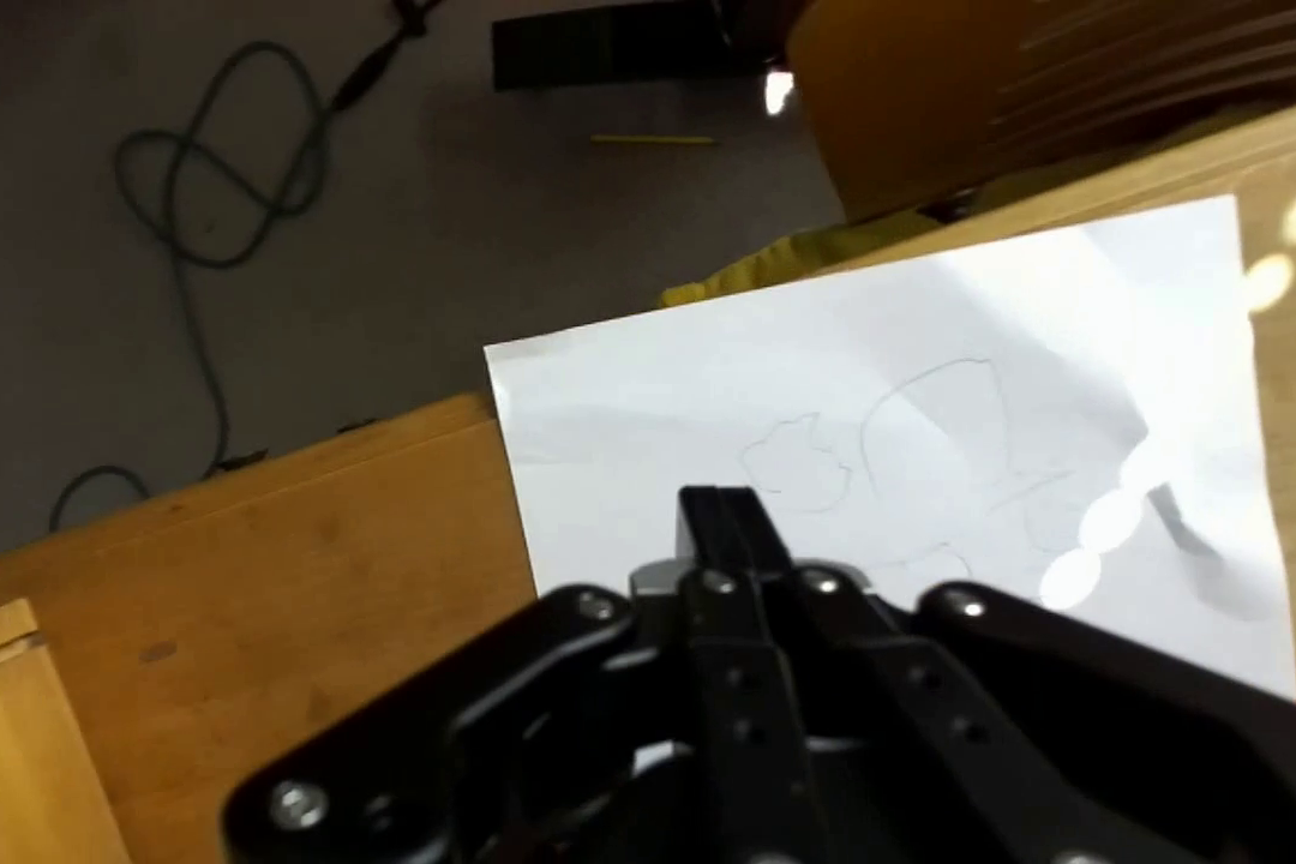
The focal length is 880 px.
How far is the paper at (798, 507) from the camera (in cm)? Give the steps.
Real size ≈ 28.2 cm
Edge pixels: (527, 544), (1263, 446)
Size in pixels = √((1263 − 527)² + (544 − 446)²) = 742 px
Distance from the camera = focal length × real size / size in pixels = 880 × 28.2 / 742 = 33.4 cm
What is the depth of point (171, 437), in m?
1.309
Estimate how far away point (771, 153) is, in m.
1.091
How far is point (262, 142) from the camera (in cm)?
121.3
